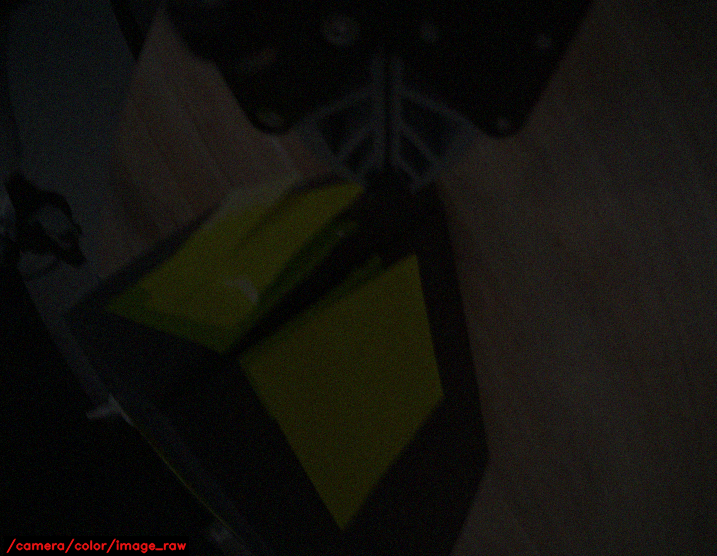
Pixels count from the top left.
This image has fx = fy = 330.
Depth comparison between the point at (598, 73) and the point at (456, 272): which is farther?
The point at (456, 272).
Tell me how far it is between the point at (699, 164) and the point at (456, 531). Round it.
Approx. 0.24 metres.
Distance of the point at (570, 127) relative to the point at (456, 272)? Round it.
Approx. 0.09 metres.
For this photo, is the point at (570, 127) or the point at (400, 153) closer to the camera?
The point at (400, 153).
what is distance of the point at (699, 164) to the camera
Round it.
Approx. 0.10 metres.
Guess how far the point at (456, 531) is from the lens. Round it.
Approx. 0.19 metres.
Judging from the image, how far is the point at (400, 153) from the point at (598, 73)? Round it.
Approx. 0.10 metres.
